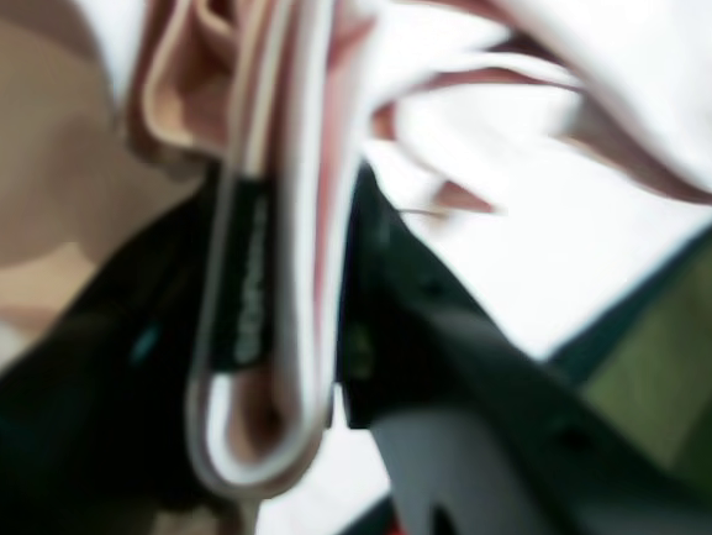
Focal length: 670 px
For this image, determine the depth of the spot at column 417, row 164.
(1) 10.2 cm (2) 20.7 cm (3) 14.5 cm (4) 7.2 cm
2
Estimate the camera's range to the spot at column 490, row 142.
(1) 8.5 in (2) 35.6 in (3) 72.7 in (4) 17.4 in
1
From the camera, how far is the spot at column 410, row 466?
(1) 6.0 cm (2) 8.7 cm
2
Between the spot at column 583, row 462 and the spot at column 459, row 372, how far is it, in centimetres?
1.4 cm
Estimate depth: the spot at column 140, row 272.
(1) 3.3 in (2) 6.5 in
1
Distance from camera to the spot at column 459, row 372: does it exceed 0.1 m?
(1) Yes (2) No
2
